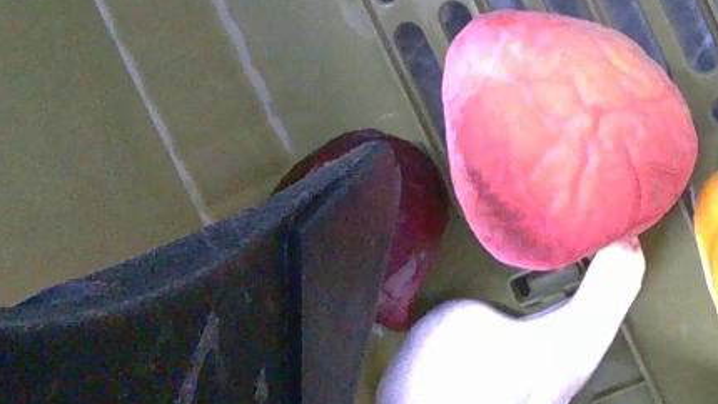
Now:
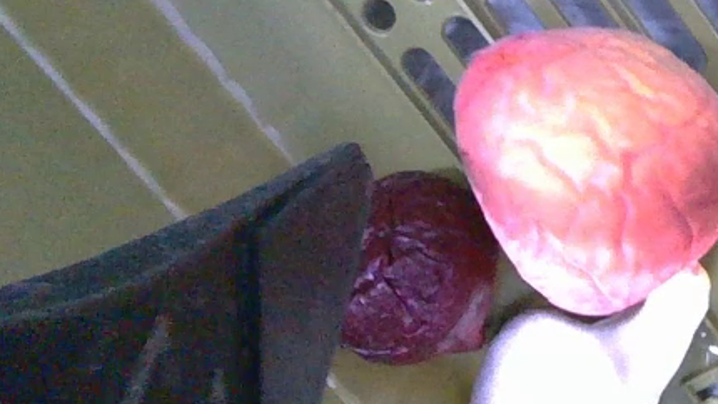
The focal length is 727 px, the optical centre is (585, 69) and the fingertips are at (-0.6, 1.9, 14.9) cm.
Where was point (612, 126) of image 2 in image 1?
[589, 83]
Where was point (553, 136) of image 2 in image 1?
[536, 81]
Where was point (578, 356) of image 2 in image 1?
[503, 340]
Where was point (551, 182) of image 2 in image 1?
[527, 121]
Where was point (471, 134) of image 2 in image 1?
[459, 75]
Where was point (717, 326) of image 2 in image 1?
[634, 339]
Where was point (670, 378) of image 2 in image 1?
[585, 380]
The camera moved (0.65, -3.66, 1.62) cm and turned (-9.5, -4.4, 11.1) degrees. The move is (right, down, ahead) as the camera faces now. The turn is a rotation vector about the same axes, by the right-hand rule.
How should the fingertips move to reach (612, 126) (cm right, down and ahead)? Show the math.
Same point in image 1: (589, 83)
Lens distortion: small
Without the rotation = (589, 83) rotated by (9.5, 4.4, -11.1) degrees = (636, -44)
Shift in y = -44 - 126 = -170 px
Pixels from centre = -44 - 69 = -113 px
Depth = (focal length · move down - pixels from centre · move ahead) / shift = (727 · (-3.66) - (-113) · 1.62) / (-170) = (-2660.82 - (-183.06)) / (-170) = -2477.76 / (-170) = 14.6 cm
Right of the camera = (x - centre x) · depth / focal length = (612 - 585) · 14.6 / 727 = 0.5 cm
Down from the camera = (y - centre y) · depth / focal length = (126 - 69) · 14.6 / 727 = 1.1 cm
From the fingertips = (right, down, depth) - fingertips = (0.5, 1.1, 14.6) - (-0.6, 1.9, 14.9) = (1.1, -0.8, -0.3) cm
Between the fingers? yes
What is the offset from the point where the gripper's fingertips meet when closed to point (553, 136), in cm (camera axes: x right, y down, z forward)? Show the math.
Same point in image 1: (536, 81)
Lens distortion: small
Without the rotation = (536, 81) rotated by (9.5, 4.4, -11.1) degrees = (583, -36)
Shift in y = -36 - 136 = -172 px
Pixels from centre = -36 - 69 = -105 px
Depth = (focal length · move down - pixels from centre · move ahead) / shift = (727 · (-3.66) - (-105) · 1.62) / (-172) = (-2660.82 - (-170.1)) / (-172) = -2490.72 / (-172) = 14.5 cm
Right of the camera = (x - centre x) · depth / focal length = (553 - 585) · 14.5 / 727 = -0.6 cm
Down from the camera = (y - centre y) · depth / focal length = (136 - 69) · 14.5 / 727 = 1.3 cm
From the fingertips = (right, down, depth) - fingertips = (-0.6, 1.3, 14.5) - (-0.6, 1.9, 14.9) = (0.0, -0.6, -0.4) cm
Between the fingers? yes
